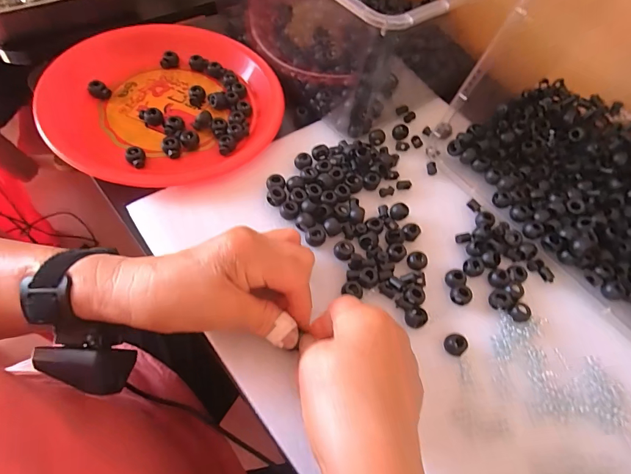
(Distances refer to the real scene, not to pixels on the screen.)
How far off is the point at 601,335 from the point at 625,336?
18mm

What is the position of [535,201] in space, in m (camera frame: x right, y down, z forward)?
(0.216, -0.034, 0.375)

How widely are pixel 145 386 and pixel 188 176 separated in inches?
9.30

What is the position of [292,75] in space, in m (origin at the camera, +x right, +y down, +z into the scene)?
(-0.026, -0.179, 0.424)

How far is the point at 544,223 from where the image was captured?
14.09 inches

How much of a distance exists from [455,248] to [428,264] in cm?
3.9

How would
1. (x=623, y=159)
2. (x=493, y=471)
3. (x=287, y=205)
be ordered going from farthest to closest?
(x=623, y=159), (x=287, y=205), (x=493, y=471)

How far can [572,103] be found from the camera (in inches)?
16.06

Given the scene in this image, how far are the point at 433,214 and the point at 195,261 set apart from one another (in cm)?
23.3

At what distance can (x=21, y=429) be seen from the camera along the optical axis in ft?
0.697

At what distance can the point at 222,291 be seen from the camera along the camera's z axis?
0.239 metres

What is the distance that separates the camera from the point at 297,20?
0.451 meters

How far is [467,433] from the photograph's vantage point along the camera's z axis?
0.888ft

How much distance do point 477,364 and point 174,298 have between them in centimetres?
23.0

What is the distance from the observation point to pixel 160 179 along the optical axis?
1.091ft

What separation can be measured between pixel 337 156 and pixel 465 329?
202mm

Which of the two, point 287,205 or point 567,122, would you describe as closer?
point 287,205

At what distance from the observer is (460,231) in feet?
1.193

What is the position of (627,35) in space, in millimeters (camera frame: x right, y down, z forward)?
(322, -208, 395)

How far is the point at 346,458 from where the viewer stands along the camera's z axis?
0.176 meters

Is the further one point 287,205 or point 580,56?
point 580,56

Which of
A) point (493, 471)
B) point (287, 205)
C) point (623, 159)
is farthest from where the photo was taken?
point (623, 159)
